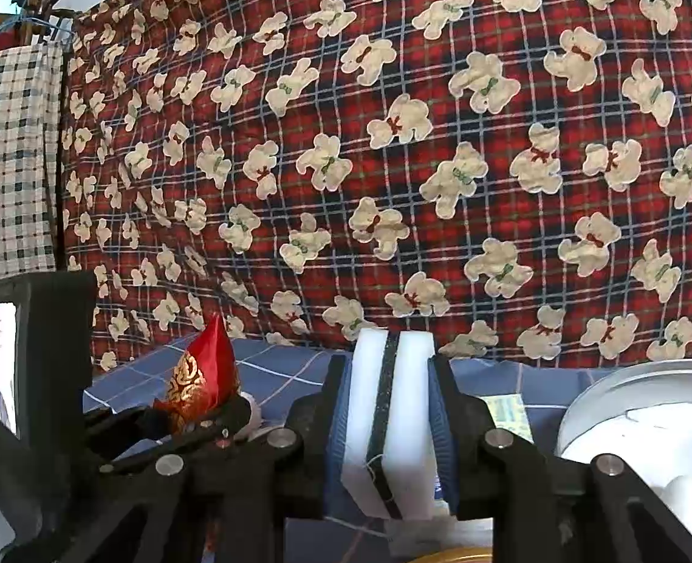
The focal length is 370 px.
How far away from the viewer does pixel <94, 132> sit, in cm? About 70.2 cm.
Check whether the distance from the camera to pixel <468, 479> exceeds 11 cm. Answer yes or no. No
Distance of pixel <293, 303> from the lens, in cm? Maybe 52.9 cm.
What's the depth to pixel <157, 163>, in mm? Depth: 575 mm.
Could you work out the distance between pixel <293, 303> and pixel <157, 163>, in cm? About 35.3 cm.
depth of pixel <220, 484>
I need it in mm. Pixel <220, 484> sits about 68 mm away.
